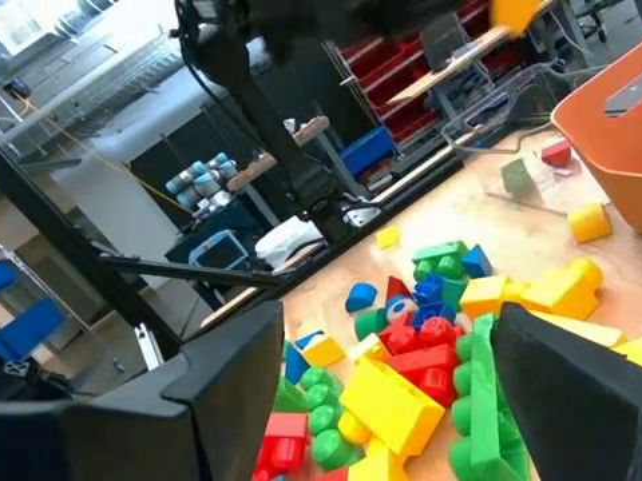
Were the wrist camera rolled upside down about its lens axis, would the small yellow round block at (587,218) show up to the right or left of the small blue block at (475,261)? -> left
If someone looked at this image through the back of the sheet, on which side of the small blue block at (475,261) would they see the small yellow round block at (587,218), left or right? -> left
